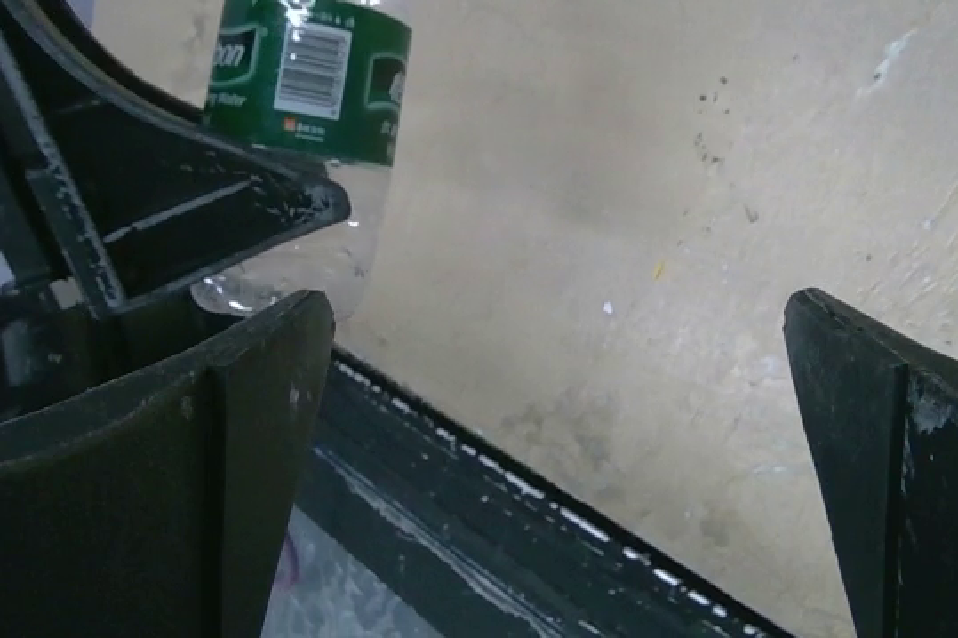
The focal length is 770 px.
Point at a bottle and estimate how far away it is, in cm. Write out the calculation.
Location: (313, 43)
Opposite edges: (218, 36), (406, 63)
Apparent size = sqrt((406 - 218)^2 + (63 - 36)^2) = 190 px
Physical size: about 6.5 cm
Distance = focal length * physical size / apparent size = 770 * 6.5 / 190 = 26.3 cm
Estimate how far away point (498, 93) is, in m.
0.394
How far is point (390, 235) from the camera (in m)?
0.448
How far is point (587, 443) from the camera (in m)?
0.370
